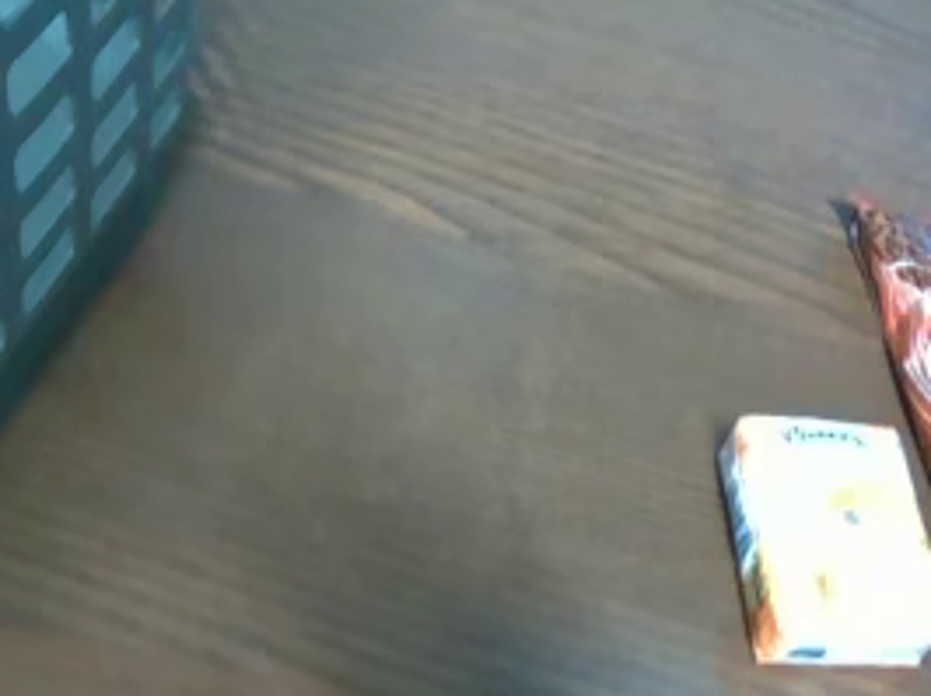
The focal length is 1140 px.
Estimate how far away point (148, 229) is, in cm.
37.4
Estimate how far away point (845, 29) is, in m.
0.510
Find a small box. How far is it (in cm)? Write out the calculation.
Location: (827, 529)
Edges: (813, 420), (855, 661)
Apparent span = sqrt((855 - 813)**2 + (661 - 420)**2) = 245 px
Real span ~ 7.6 cm
Depth = focal length * real span / apparent span = 1140 * 7.6 / 245 = 35.4 cm
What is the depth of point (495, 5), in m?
0.474
